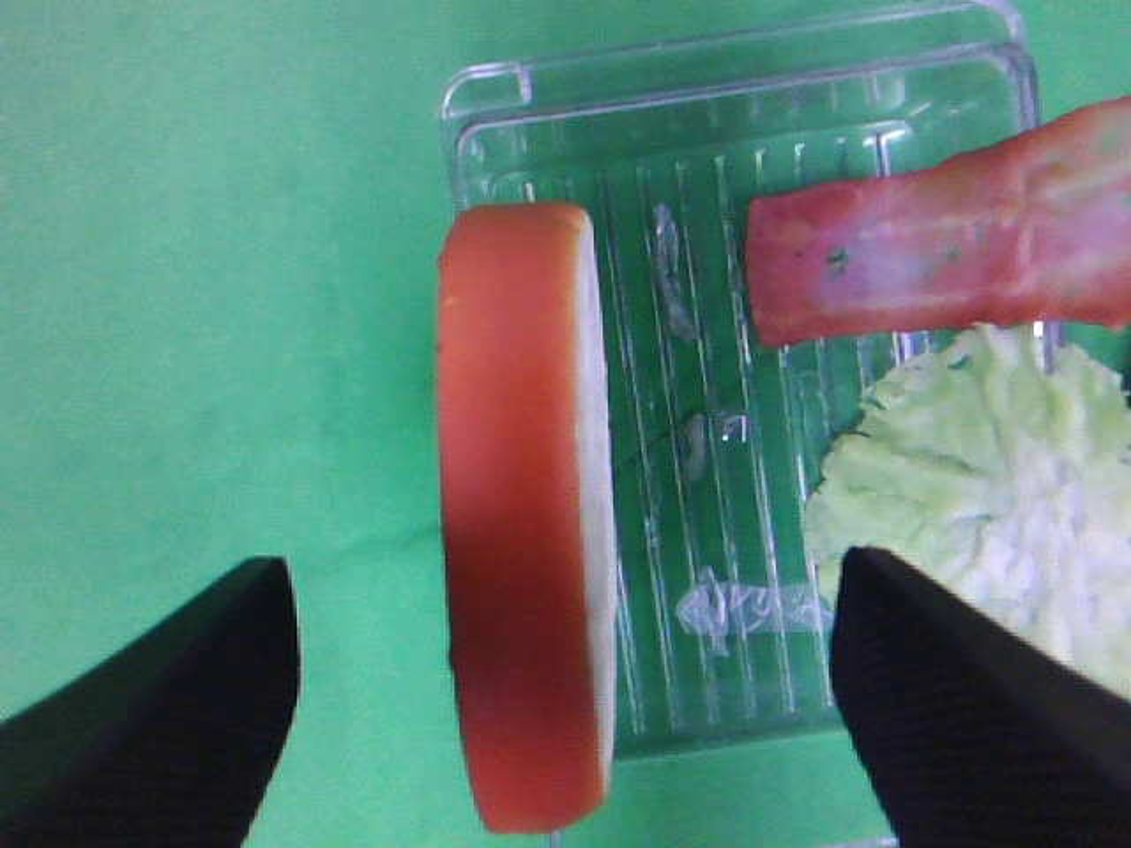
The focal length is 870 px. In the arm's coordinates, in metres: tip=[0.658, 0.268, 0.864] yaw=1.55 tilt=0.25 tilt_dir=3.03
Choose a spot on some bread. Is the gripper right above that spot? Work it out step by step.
Bread: at (523, 513)
Spot straight below the gripper: (561, 614)
Gap right in the image ≈ -0.005 m
Gap up in the image ≈ 0.017 m
Image right, in the arm's axes = (cos(yaw), sin(yaw)) = (cos(1.55), sin(1.55)) = (0.021, 1.000)
Image up, in the arm's axes = (-sin(yaw), cos(yaw)) = (-1.000, 0.021)
Move = gap right × image right + gap up × image up = -0.005 × (0.021, 1.000) + 0.017 × (-1.000, 0.021) = (-0.017, -0.005) m
Target = tip + move = (0.658, 0.268) + (-0.017, -0.005) = (0.641, 0.263) m
Distance to move = √((-0.017)² + (-0.005)²) = 0.018 m
Lined up (within 0.02 m)? 0.018 < 0.02, so yes
